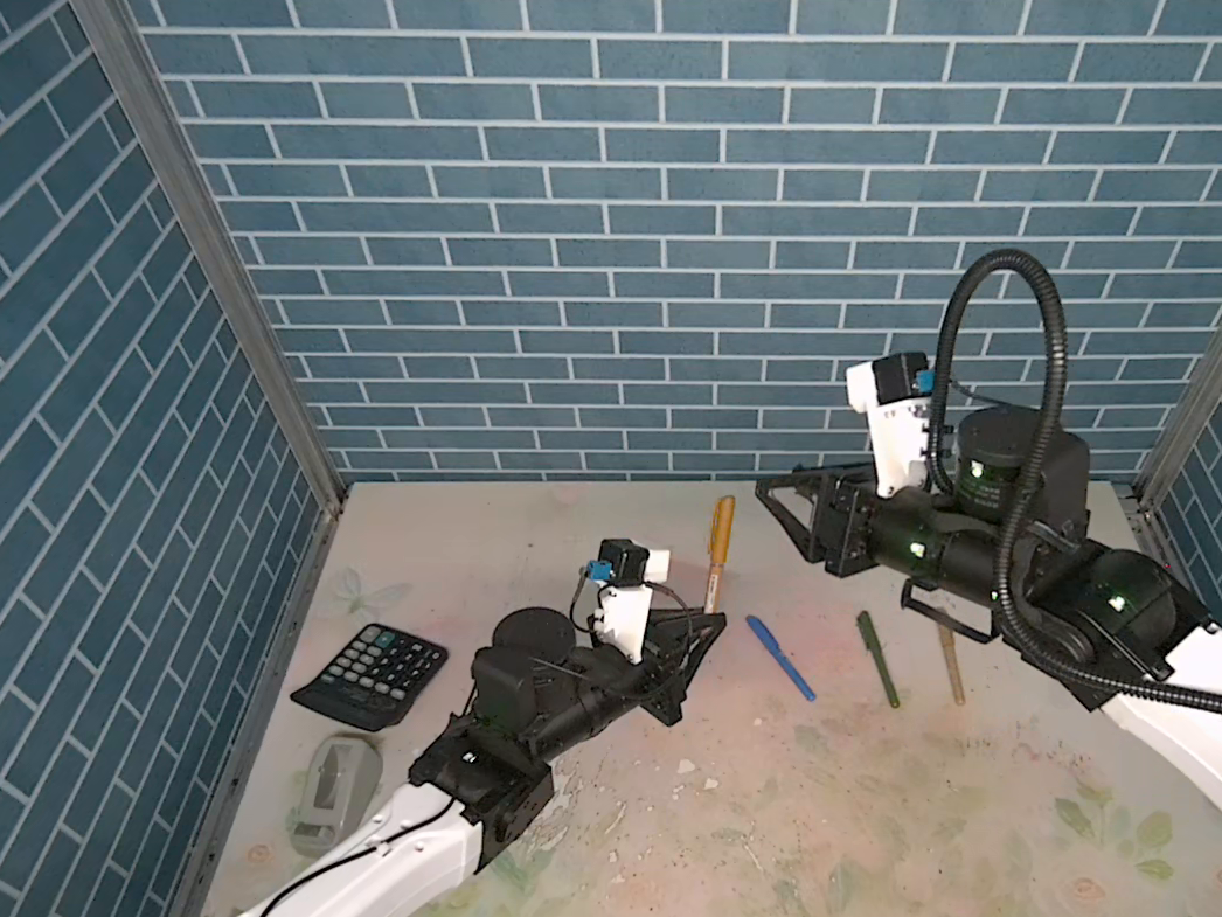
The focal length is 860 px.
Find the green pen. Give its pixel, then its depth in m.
(868, 632), 1.073 m
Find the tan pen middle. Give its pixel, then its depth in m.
(945, 625), 0.550 m
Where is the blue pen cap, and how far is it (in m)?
(761, 631), 1.078 m
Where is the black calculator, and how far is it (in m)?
(374, 681), 1.007 m
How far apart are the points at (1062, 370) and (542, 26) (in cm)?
65.7
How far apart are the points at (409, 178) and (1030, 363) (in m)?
0.78
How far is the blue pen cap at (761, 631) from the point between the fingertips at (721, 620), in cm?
33.7
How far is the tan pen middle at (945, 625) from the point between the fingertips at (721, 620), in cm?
24.2
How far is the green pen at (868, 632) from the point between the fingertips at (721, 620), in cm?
37.8
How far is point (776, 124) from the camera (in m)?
0.88
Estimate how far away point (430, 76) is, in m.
0.84
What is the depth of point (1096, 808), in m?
0.94
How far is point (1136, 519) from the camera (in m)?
1.25
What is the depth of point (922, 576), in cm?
56.0
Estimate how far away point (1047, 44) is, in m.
0.82
